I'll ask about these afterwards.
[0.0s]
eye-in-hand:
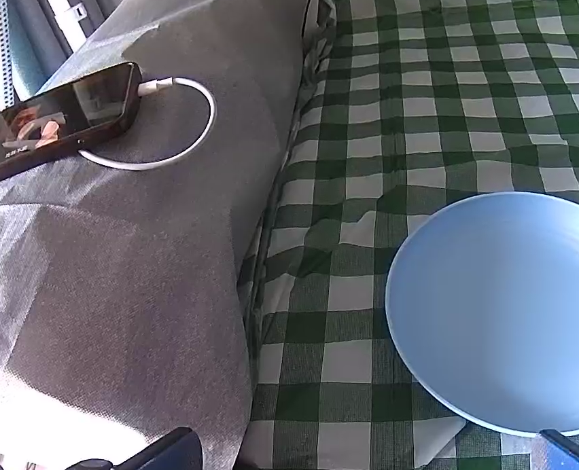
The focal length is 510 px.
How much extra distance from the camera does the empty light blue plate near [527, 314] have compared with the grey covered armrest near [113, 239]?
2.0 inches.
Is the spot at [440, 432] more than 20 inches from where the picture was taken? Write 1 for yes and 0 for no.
0
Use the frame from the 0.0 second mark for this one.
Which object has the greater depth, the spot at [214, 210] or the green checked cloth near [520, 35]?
The green checked cloth near [520, 35].
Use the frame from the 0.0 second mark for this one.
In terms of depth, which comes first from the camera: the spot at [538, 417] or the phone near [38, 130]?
The spot at [538, 417].
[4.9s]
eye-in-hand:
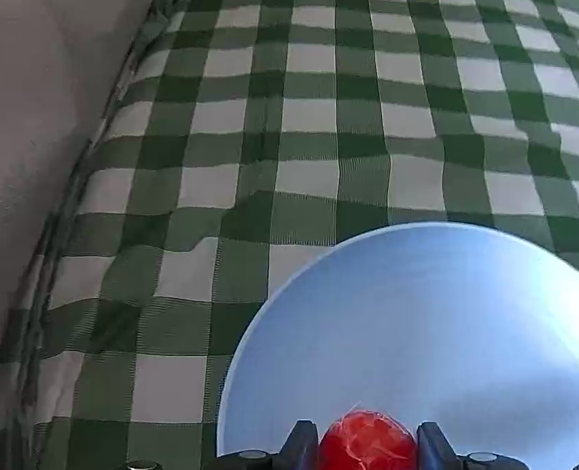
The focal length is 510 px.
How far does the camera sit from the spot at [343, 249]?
8.6 inches.
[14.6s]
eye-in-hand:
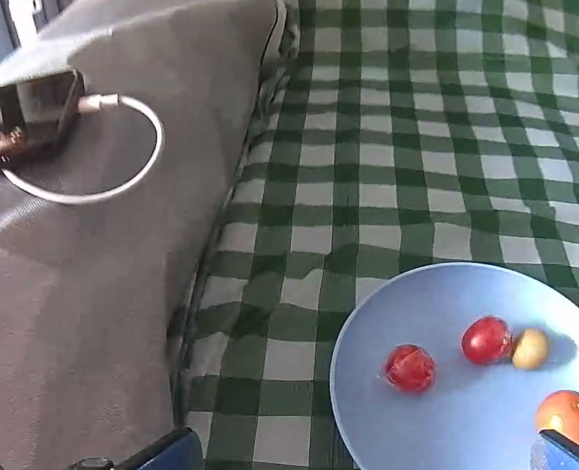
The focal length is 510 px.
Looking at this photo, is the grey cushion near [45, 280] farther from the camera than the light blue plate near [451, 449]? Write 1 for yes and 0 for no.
0
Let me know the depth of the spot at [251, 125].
19.9 inches.
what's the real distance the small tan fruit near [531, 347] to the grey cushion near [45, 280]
11.2 inches.
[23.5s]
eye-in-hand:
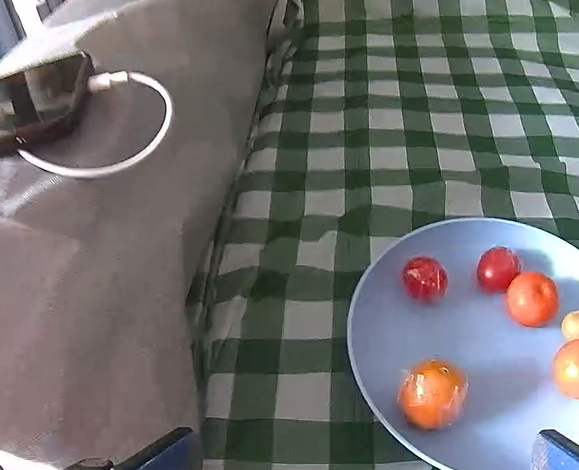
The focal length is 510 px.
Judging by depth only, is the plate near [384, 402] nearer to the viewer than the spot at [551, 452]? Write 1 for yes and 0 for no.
0
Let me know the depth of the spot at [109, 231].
9.6 inches.
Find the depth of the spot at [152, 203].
10.6 inches.
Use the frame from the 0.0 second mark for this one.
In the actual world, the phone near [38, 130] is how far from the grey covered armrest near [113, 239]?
4.2 inches.
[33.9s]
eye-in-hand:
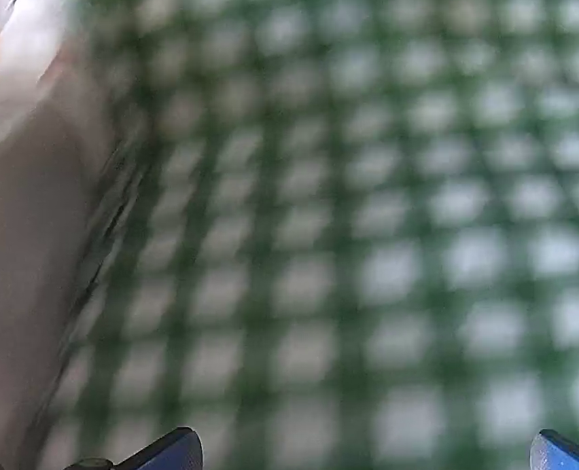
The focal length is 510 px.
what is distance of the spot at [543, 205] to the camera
13.8 inches.
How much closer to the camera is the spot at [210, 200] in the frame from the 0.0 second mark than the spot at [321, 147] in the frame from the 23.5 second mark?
5.9 inches.
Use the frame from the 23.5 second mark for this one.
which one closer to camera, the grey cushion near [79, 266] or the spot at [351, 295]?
The grey cushion near [79, 266].
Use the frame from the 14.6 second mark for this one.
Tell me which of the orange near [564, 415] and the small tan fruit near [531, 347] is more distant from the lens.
The small tan fruit.
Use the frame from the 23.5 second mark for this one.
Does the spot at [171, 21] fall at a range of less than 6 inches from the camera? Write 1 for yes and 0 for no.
0
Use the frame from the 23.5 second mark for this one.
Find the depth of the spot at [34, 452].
7.1 inches.
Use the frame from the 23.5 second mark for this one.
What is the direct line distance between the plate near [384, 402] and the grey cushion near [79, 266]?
7.0 inches.
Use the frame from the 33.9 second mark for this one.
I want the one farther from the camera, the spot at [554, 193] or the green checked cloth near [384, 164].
The green checked cloth near [384, 164].
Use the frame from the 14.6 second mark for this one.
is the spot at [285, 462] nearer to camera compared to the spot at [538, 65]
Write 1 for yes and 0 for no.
1
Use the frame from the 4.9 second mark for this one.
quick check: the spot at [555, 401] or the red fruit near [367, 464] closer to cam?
The red fruit near [367, 464].
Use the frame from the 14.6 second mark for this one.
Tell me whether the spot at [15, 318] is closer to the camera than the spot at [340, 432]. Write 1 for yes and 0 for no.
1
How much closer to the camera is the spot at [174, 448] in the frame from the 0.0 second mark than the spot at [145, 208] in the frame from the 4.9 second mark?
5.6 inches.
